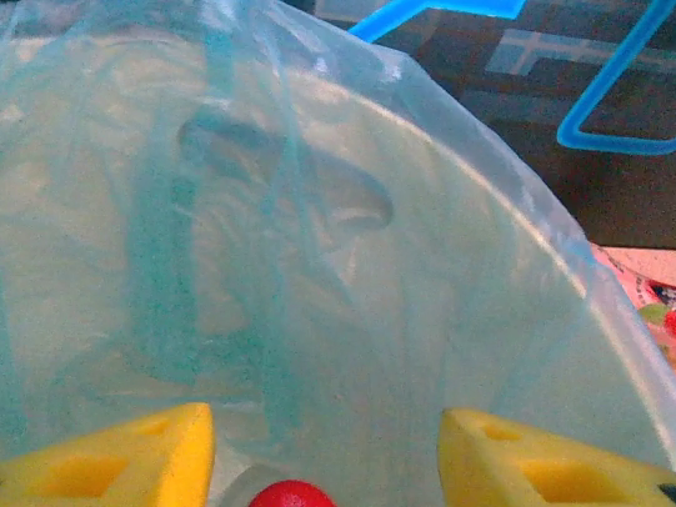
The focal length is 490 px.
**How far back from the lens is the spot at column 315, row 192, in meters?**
Around 0.177 m

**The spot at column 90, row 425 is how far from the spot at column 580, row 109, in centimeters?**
Around 42.4 cm

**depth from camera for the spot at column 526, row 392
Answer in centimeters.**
Around 15.2 cm

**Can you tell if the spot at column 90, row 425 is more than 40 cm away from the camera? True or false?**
False

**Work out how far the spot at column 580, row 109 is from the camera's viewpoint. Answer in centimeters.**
Around 39.2 cm

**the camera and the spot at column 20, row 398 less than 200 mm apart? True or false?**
False

